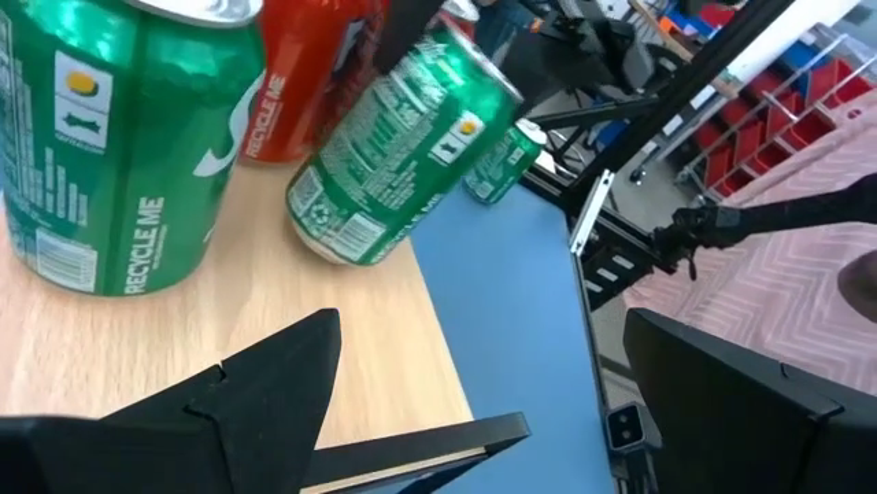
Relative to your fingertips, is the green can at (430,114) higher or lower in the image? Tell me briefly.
In the image, the green can at (430,114) appears higher than the fingertips.

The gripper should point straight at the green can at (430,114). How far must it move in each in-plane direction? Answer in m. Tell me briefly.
Roughly 0.016 metres to the left and 0.046 metres up.

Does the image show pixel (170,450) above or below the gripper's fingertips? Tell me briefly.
In the image, pixel (170,450) is below the gripper's fingertips.

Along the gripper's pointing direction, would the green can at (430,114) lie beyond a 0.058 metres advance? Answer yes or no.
Yes

